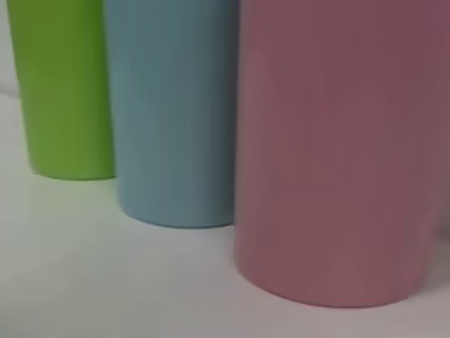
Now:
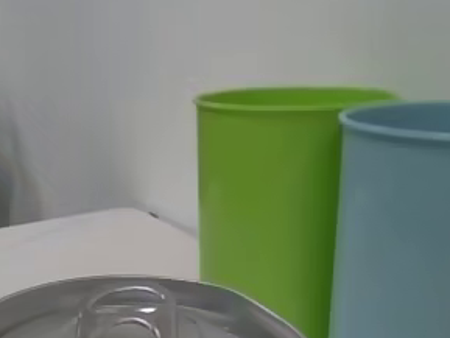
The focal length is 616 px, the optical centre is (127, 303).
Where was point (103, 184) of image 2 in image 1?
out of view
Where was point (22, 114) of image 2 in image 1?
out of view
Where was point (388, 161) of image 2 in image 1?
out of view
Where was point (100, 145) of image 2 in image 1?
out of view
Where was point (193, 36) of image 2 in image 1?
out of view
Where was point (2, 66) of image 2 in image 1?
out of view
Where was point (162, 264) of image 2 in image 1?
out of view
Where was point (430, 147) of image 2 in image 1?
out of view
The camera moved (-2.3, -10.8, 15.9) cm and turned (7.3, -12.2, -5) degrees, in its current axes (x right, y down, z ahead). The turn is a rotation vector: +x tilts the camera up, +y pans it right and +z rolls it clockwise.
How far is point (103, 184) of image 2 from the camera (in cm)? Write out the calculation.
Same point in image 1: out of view, so can't triangulate
Depth ≈ 116.4 cm
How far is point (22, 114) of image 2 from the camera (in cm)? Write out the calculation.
Same point in image 1: out of view, so can't triangulate
Depth ≈ 154.0 cm
